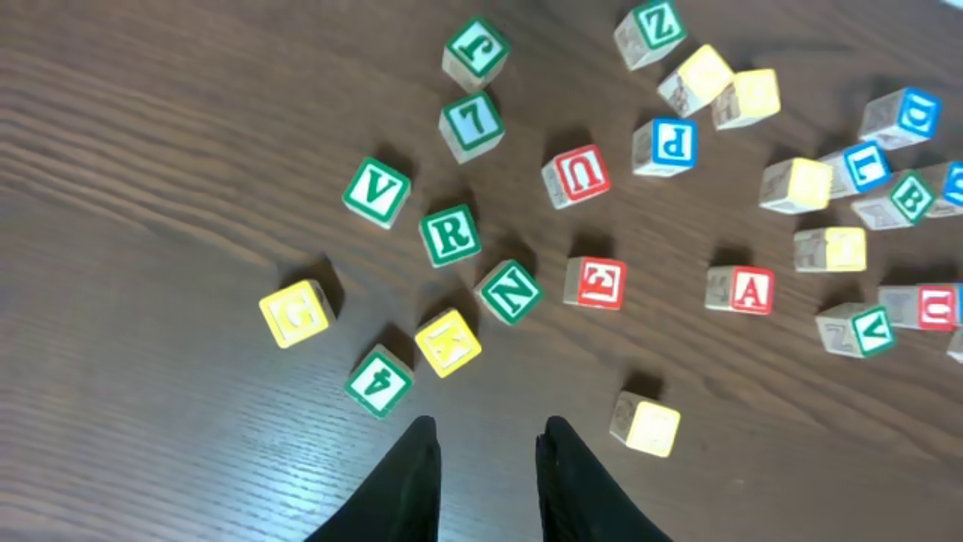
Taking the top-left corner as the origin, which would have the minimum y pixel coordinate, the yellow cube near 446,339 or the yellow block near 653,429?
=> The yellow cube.
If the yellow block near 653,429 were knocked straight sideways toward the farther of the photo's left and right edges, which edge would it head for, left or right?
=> Left.
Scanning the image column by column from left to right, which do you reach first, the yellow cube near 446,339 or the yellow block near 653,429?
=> The yellow cube.
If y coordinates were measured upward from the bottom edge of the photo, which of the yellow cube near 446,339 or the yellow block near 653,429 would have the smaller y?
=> The yellow block.
